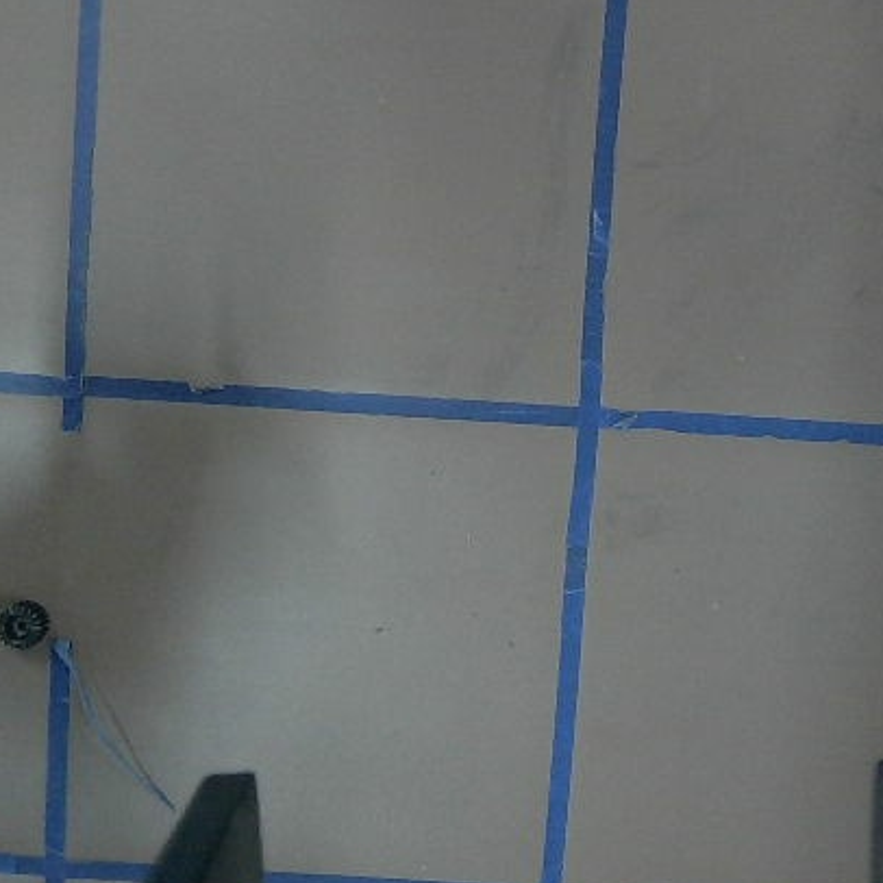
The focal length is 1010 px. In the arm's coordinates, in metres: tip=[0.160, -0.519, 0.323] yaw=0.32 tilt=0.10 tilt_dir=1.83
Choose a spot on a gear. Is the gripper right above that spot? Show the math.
Gear: pixel (25, 623)
Spot straight below the gripper: (509, 538)
Error right in the image ≈ -0.234 m
Error up in the image ≈ -0.035 m
Image right, in the arm's axes = (cos(yaw), sin(yaw)) = (cos(0.32), sin(0.32)) = (0.949, 0.315)
Image up, in the arm's axes = (-sin(yaw), cos(yaw)) = (-0.315, 0.949)
Move = error right × image right + error up × image up = -0.234 × (0.949, 0.315) + (-0.035) × (-0.315, 0.949) = (-0.211, -0.107) m
New position = tip + move = (0.160, -0.519) + (-0.211, -0.107) = (-0.051, -0.626) m
Distance to move = √((-0.211)² + (-0.107)²) = 0.237 m
Lined up (within 0.02 m)? 0.237 ≥ 0.02, so no
